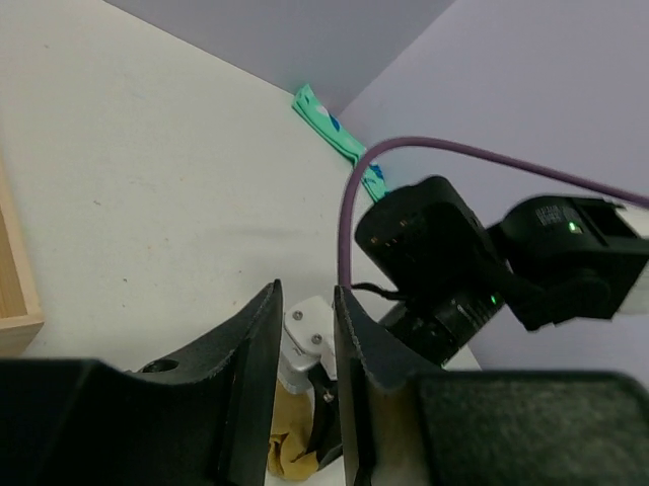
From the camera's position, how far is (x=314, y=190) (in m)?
0.649

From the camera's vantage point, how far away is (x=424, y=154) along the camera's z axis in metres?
0.844

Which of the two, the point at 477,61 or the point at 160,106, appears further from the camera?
the point at 477,61

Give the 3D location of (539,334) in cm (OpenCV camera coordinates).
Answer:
(39.2, 16.1, 71.2)

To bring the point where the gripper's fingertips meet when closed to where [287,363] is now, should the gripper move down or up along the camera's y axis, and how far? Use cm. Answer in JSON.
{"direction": "down", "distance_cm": 4.6}

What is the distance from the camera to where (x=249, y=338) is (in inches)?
3.60

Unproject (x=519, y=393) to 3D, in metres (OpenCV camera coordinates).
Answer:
(0.016, 0.012, 0.033)

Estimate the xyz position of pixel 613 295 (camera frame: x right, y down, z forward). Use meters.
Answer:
(0.180, 0.031, 0.244)

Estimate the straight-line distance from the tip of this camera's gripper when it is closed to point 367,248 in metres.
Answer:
0.111

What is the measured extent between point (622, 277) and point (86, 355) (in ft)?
1.122

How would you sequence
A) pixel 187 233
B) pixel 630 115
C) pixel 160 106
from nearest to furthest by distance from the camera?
pixel 187 233, pixel 160 106, pixel 630 115

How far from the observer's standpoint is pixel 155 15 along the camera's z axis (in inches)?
22.16

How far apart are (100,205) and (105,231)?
27 millimetres

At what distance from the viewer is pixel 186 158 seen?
1.492 feet

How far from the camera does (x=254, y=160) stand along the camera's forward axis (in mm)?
563

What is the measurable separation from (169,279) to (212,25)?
0.465m

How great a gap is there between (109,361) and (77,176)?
165 millimetres

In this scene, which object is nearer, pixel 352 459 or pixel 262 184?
pixel 352 459

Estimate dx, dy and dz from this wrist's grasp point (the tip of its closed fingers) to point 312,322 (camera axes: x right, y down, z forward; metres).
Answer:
(0.000, 0.027, 0.081)

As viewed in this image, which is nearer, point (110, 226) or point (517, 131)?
point (110, 226)

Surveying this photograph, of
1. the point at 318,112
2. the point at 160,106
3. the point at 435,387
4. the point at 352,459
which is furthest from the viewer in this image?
the point at 318,112

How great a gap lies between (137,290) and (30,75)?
22.9 centimetres

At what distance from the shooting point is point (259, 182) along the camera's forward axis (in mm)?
538

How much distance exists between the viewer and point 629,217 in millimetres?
256

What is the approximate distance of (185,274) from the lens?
35.9 centimetres

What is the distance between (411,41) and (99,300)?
819 millimetres

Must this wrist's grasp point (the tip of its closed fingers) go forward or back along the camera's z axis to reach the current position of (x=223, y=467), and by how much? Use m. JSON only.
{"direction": "back", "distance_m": 0.077}
